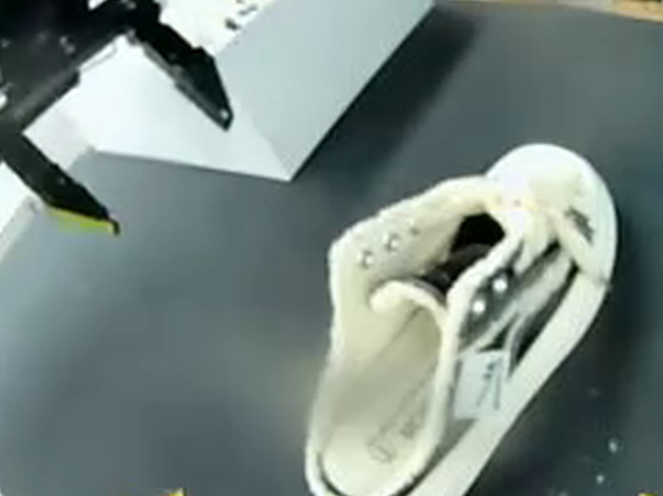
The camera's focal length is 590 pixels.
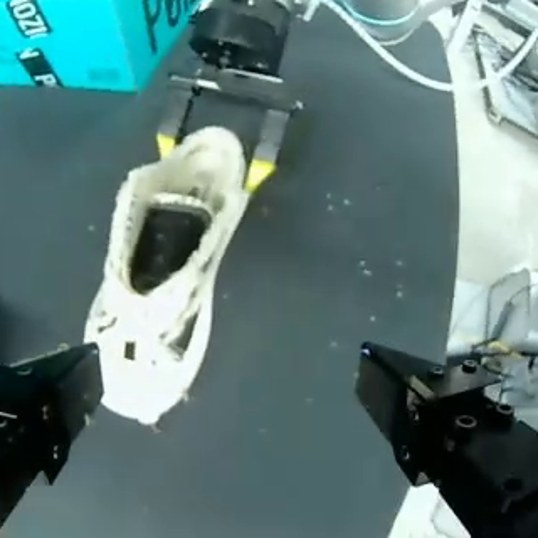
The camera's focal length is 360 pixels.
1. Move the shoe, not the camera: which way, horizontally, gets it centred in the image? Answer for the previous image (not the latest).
Left.
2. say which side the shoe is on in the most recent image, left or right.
Left.
